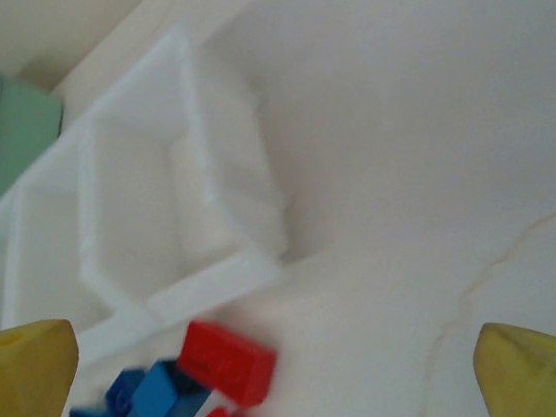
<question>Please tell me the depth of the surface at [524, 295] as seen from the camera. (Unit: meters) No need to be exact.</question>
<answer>0.18 meters</answer>
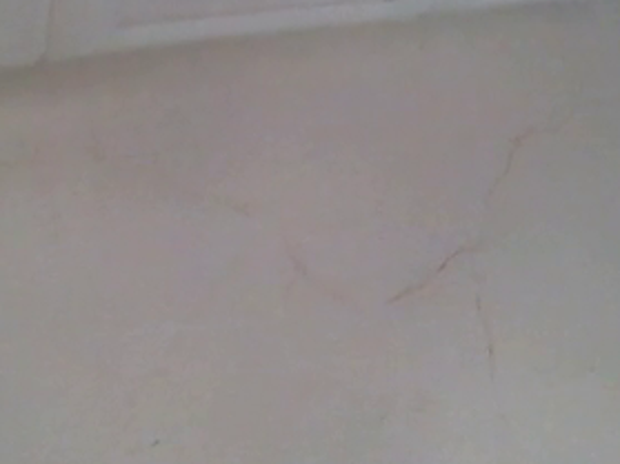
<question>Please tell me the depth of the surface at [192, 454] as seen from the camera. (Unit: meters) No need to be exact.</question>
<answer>0.24 meters</answer>
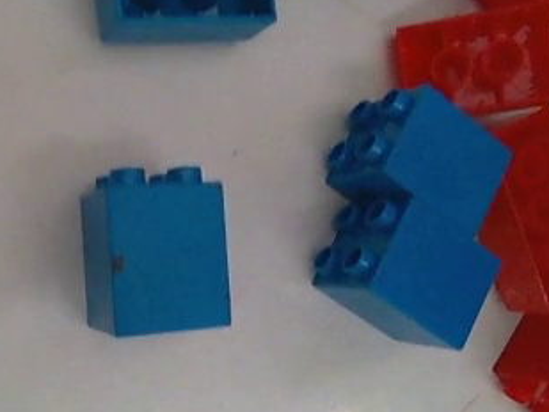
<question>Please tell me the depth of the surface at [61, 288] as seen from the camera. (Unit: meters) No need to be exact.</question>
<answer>0.19 meters</answer>
